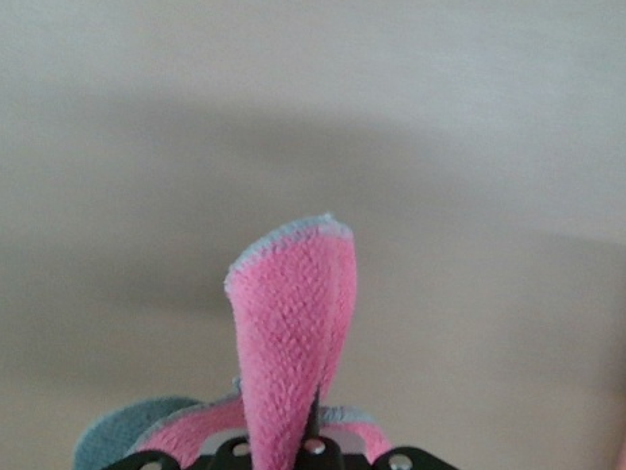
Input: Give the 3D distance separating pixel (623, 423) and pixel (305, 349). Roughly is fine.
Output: 45 centimeters
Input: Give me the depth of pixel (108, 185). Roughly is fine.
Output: 47 centimeters
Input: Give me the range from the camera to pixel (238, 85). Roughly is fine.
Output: 44 centimeters
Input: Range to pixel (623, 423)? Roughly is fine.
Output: 46 centimeters
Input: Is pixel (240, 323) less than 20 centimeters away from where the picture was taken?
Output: yes
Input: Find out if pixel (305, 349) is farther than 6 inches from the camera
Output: no
